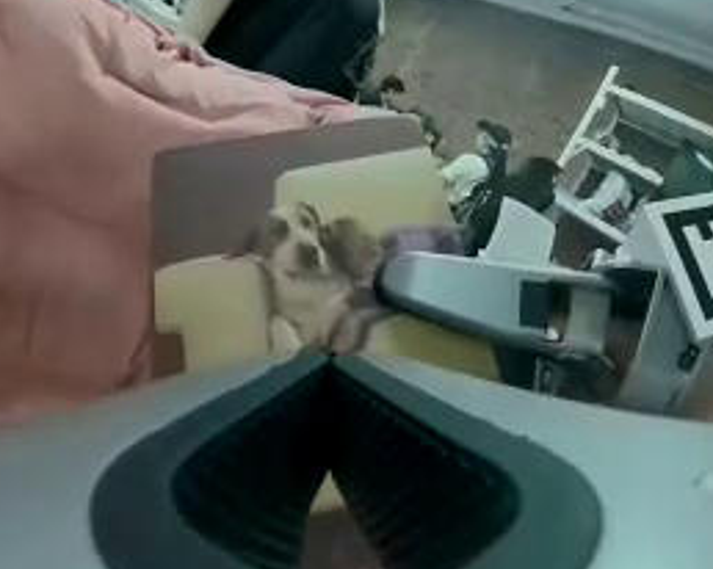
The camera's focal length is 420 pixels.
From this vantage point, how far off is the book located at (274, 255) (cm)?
20.8

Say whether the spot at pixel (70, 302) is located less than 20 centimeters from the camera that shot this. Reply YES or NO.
NO

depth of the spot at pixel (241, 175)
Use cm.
21.7

